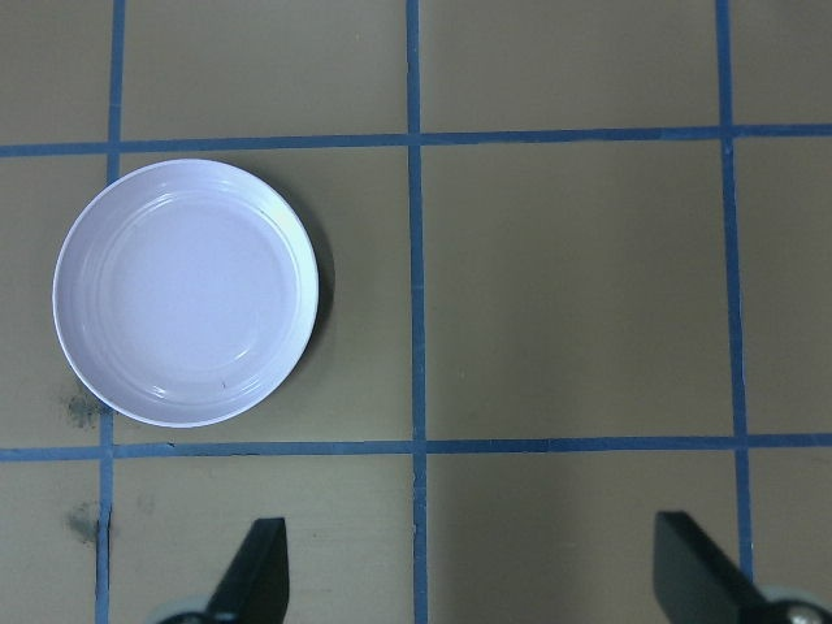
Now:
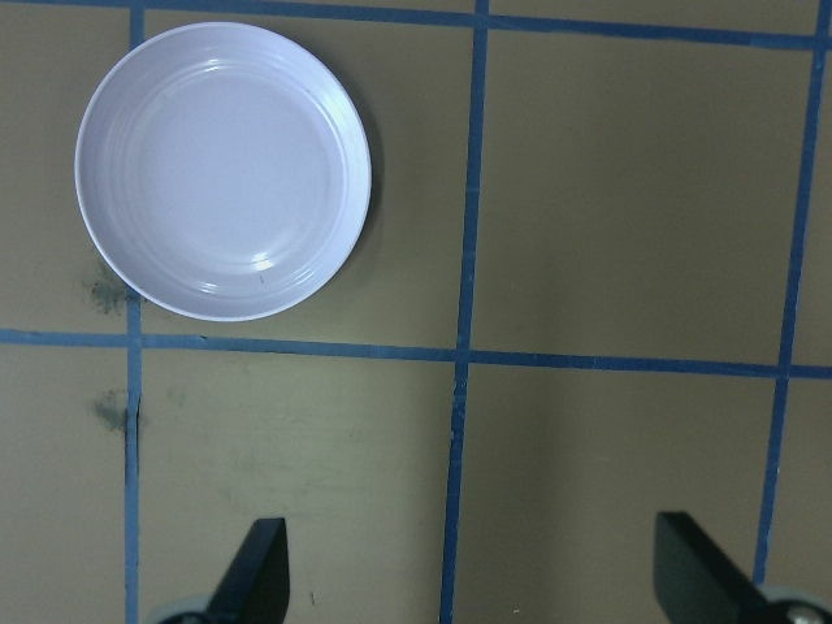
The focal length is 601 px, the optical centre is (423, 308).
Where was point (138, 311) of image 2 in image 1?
[110, 423]
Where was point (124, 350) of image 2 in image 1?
[96, 461]
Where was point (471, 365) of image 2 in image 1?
[429, 456]
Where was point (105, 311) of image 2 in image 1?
[80, 425]
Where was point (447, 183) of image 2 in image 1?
[393, 284]
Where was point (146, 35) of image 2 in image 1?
[120, 174]
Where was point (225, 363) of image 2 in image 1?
[191, 468]
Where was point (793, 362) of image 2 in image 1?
[749, 432]
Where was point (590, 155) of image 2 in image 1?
[524, 248]
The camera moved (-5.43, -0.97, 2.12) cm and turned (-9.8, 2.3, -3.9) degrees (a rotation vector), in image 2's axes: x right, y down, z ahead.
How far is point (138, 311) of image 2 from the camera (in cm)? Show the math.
Match in image 1: (110, 423)
Lens distortion: small
Corrected for the turn = (110, 423) rotated by (9.8, -2.3, 3.9) degrees = (80, 298)
Parallax in x = 80 - 138 = -58 px
Pixels from centre = 80 - 423 = -343 px
Depth = (focal length · move right - pixels from centre · move ahead) / parallax = (601 · (-5.43) - (-343) · 2.12) / (-58) = (-3263.43 - (-727.16)) / (-58) = -2536.27 / (-58) = 43.7 cm
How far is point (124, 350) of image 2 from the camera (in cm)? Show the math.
Match in image 1: (96, 461)
Lens distortion: small
Corrected for the turn = (96, 461) rotated by (9.8, -2.3, 3.9) degrees = (67, 334)
Parallax in x = 67 - 124 = -57 px
Pixels from centre = 67 - 423 = -356 px
Depth = (focal length · move right - pixels from centre · move ahead) / parallax = (601 · (-5.43) - (-356) · 2.12) / (-57) = (-3263.43 - (-754.72)) / (-57) = -2508.71 / (-57) = 44.0 cm
